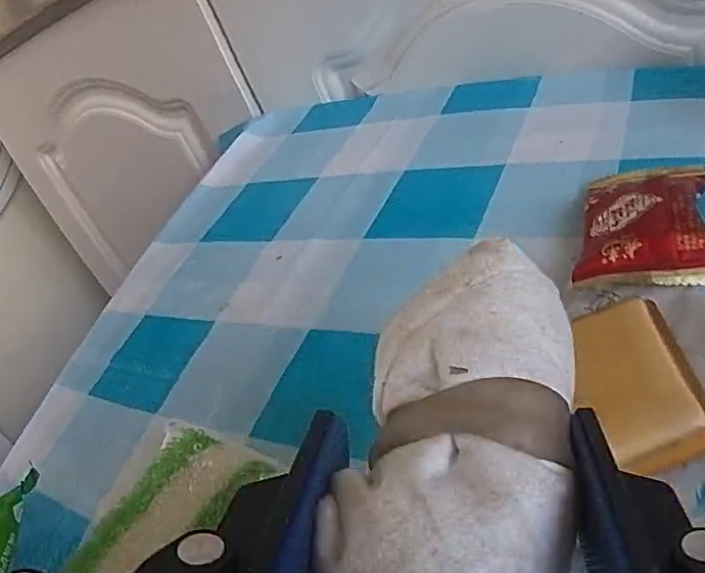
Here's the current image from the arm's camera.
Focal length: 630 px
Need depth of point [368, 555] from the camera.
Approx. 90 millimeters.

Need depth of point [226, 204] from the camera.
Approx. 383 millimeters.

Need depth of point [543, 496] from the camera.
Approx. 93 millimeters.

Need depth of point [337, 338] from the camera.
Approx. 255 millimeters.

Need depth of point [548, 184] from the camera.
Approx. 276 millimeters.

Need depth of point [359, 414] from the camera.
Approx. 222 millimeters.

